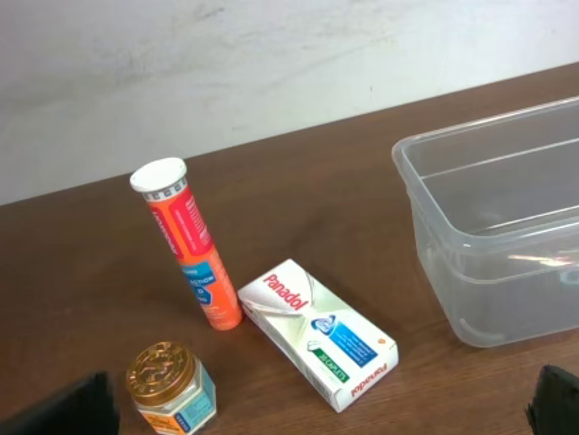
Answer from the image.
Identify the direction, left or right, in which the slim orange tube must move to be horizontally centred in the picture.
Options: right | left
right
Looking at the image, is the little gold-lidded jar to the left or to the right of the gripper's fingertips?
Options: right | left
left
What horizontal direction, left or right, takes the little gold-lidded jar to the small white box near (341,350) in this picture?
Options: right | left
right
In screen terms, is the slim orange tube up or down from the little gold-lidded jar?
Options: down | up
up
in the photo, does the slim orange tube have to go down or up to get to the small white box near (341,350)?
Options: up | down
down
